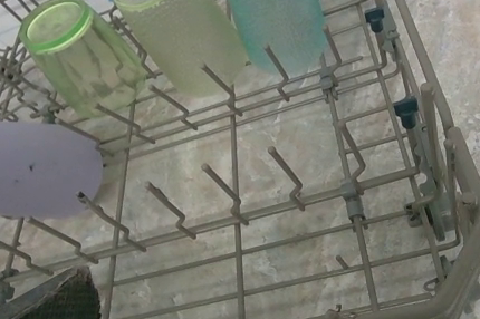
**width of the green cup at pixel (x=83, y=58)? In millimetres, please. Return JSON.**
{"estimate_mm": 73}

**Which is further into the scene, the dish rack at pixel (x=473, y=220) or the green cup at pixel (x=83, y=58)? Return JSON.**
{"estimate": "green cup"}

